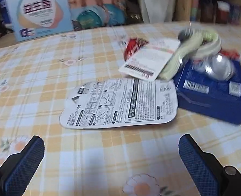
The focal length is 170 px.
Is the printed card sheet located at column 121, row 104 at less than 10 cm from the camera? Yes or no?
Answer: no
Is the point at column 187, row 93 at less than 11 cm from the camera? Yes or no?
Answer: no
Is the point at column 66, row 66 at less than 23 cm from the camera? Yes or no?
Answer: no
